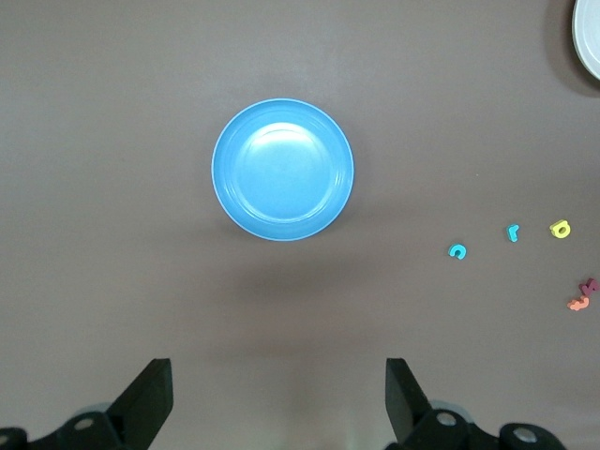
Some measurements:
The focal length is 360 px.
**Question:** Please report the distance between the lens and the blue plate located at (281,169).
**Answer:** 52.3 cm

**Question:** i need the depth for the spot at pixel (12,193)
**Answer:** 52.4 cm

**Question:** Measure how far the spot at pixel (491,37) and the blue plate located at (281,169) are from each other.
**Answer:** 33.9 cm

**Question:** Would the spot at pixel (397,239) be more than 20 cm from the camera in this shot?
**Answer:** yep

